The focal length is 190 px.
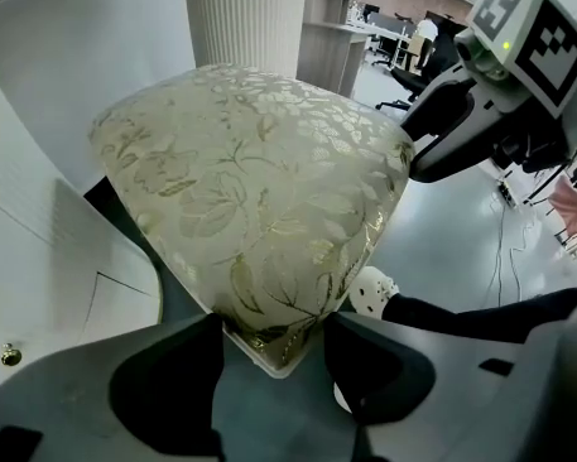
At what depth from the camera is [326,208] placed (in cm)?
9.9

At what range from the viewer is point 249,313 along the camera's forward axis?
76 millimetres

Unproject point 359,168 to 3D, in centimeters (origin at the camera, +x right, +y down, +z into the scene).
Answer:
(4.4, -3.8, 11.1)

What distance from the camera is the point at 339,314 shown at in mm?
82

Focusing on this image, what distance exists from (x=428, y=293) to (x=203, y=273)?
0.676m

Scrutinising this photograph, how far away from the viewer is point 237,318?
77 mm

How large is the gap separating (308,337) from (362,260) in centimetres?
4.6

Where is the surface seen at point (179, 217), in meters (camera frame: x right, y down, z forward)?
(-0.056, -0.007, 0.089)

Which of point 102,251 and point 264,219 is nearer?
point 264,219

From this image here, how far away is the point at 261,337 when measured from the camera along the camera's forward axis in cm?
7.5

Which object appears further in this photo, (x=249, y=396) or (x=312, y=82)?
(x=312, y=82)

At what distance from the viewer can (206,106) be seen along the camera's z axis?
0.124 metres

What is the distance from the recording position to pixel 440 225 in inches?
26.27

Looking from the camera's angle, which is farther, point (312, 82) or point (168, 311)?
point (312, 82)

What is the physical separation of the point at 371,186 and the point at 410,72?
232.4 centimetres

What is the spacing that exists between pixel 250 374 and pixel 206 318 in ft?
1.357

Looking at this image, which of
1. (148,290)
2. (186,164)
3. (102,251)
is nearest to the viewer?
(186,164)

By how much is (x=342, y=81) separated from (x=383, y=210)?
2.011 meters

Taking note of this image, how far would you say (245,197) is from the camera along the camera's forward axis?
0.096 meters

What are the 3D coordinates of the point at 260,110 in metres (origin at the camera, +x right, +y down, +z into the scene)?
(-0.019, -0.089, 0.125)

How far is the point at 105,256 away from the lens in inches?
8.60

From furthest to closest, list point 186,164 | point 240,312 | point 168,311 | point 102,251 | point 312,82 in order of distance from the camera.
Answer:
point 312,82 > point 168,311 > point 102,251 > point 186,164 > point 240,312

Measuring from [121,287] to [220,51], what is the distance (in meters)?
0.513
